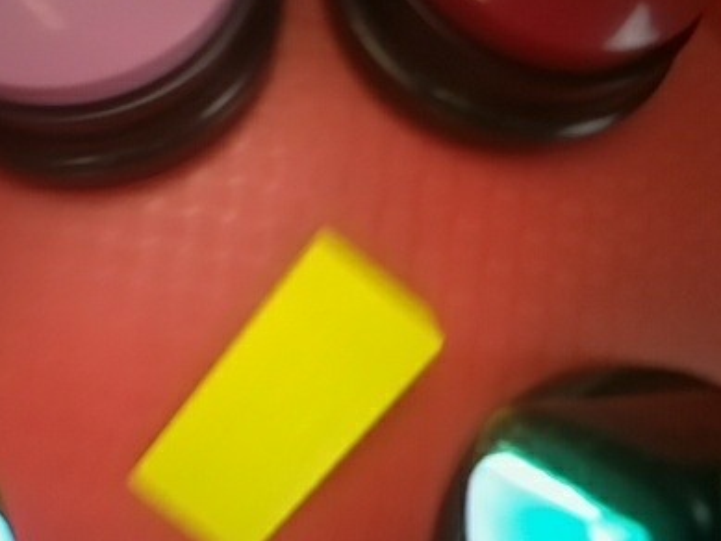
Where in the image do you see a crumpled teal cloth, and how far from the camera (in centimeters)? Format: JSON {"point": null, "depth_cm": null}
Say whether the yellow wedge at (286, 391) is located less than 20 centimeters from the camera that shot this. Format: JSON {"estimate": true}
How far back from the spot at (204, 23) is the spot at (645, 228) along the optical axis (centimeters)? Format: JSON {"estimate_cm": 4.9}
